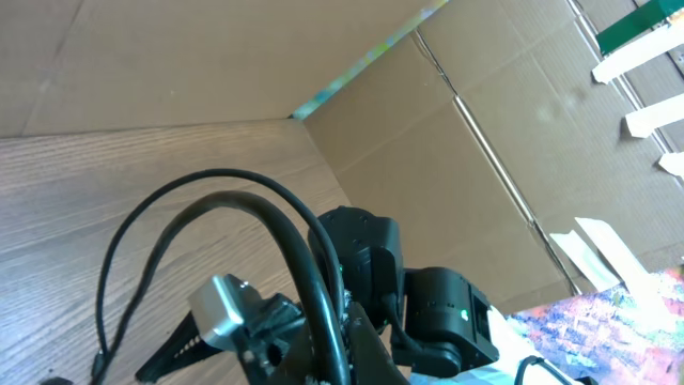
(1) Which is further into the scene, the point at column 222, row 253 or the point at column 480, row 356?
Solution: Seen from the camera, of the point at column 222, row 253 and the point at column 480, row 356 the further one is the point at column 222, row 253.
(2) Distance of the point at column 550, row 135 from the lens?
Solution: The depth of the point at column 550, row 135 is 848 mm.
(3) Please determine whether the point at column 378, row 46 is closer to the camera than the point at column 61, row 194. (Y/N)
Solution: N.
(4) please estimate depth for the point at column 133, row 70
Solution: The point at column 133, row 70 is at a depth of 510 mm.
